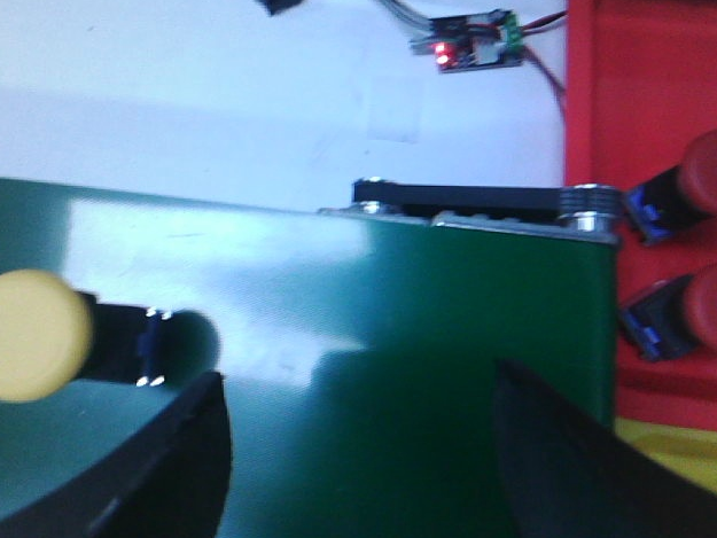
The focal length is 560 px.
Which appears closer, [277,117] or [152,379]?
[152,379]

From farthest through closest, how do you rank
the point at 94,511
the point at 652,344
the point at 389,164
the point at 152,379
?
1. the point at 389,164
2. the point at 652,344
3. the point at 152,379
4. the point at 94,511

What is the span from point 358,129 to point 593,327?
0.168m

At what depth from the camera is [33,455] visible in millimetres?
224

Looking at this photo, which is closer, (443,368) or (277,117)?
(443,368)

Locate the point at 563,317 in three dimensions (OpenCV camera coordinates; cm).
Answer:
(8.3, 1.9, 23.2)

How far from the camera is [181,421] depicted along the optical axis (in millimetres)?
91

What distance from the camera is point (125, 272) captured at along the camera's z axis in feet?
0.774

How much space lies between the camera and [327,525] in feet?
0.722

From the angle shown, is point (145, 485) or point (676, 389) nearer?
point (145, 485)

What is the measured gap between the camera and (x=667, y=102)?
316mm

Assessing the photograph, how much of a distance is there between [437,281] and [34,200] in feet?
0.570

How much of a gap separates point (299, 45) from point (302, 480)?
0.242m

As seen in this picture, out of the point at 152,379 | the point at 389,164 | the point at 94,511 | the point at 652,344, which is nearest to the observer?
the point at 94,511

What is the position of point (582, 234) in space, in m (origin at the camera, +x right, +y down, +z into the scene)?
(0.093, -0.014, 0.238)

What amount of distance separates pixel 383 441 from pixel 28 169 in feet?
0.832

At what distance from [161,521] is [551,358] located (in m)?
0.183

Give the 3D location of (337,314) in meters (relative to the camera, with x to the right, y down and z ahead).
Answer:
(-0.009, 0.019, 0.233)

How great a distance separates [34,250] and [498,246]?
0.194 m

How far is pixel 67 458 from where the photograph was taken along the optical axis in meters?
0.224

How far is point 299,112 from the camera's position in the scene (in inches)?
12.82

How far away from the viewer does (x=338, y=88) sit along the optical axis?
12.91 inches

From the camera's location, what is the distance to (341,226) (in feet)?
0.784
